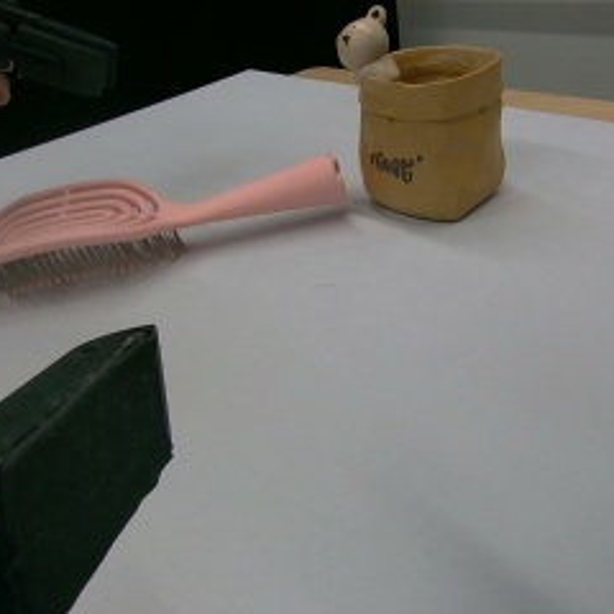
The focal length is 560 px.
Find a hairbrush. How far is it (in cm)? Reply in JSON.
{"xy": [136, 218], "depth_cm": 31.0}
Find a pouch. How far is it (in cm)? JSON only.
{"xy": [433, 126], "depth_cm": 27.8}
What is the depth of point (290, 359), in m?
0.23
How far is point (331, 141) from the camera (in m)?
0.44
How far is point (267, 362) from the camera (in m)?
0.24
